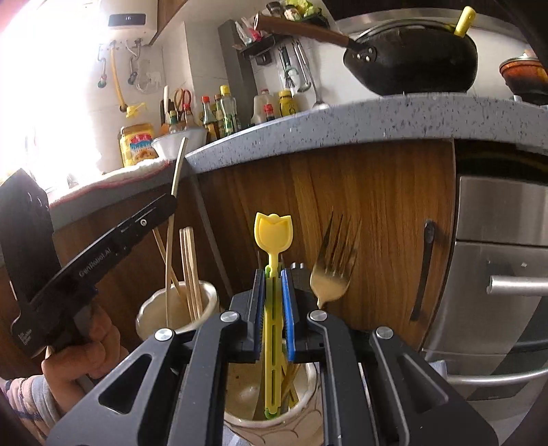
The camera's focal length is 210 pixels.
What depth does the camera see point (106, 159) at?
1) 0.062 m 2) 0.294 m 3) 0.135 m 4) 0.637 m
4)
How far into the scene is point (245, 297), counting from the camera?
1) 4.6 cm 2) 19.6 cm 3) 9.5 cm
3)
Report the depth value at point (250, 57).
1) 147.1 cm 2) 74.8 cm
2)
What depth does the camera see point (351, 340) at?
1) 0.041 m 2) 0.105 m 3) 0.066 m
3)
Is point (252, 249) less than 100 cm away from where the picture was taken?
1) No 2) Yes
2)
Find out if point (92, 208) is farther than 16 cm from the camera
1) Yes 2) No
1)
